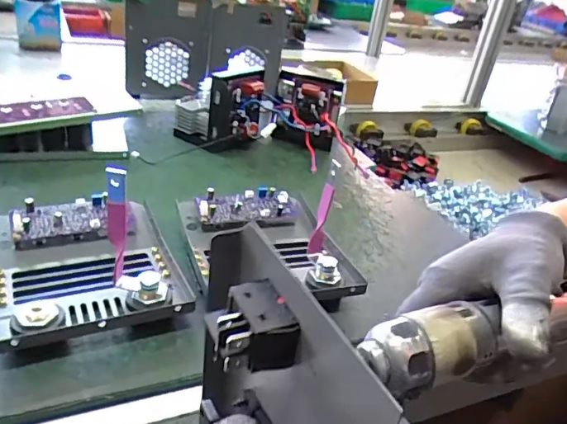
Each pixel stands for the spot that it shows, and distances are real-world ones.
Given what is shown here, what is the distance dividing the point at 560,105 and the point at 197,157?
0.840 m

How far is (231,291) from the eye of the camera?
0.197m

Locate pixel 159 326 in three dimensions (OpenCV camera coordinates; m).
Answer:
(-0.104, 0.096, 0.418)

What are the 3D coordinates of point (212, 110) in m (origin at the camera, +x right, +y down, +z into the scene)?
(-0.102, -0.146, 0.714)

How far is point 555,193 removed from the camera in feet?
3.334

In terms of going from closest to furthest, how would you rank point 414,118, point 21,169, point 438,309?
1. point 438,309
2. point 21,169
3. point 414,118

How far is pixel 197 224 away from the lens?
21.33 inches

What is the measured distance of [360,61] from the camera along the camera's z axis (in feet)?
5.132

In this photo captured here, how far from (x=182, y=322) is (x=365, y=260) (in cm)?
22.9

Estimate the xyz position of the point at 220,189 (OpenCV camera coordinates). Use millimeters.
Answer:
(-86, -31, 674)

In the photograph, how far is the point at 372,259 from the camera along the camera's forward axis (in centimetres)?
56.5

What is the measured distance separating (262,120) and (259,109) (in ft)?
0.067

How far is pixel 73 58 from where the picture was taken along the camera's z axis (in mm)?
1189

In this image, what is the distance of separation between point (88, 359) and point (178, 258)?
0.157 m

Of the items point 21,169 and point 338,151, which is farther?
point 338,151

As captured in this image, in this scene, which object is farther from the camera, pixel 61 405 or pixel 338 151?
pixel 338 151

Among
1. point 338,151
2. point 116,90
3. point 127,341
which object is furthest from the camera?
point 116,90

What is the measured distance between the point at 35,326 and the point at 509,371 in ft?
1.090

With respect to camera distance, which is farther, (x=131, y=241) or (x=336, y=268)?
(x=131, y=241)

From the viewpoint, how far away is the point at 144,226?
52.7 cm

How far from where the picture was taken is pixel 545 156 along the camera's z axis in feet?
3.688

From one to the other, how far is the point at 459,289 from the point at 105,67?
113.4cm

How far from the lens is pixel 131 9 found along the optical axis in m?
0.837
